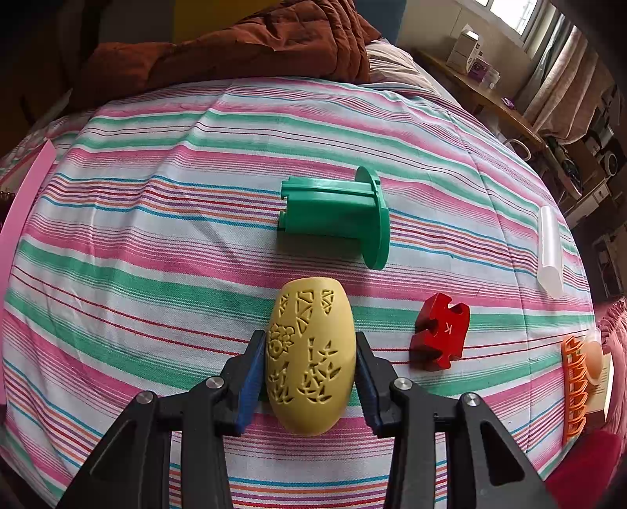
<question>Quick one: point column 484, row 397 nearer the lens than point column 145, row 96?</question>
<answer>yes</answer>
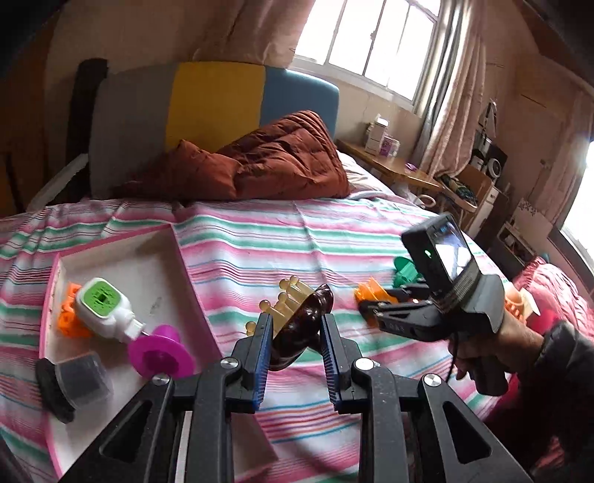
<question>Quick one: point column 466, row 279 nearer the lens than point column 374, row 281?</question>
<answer>yes</answer>
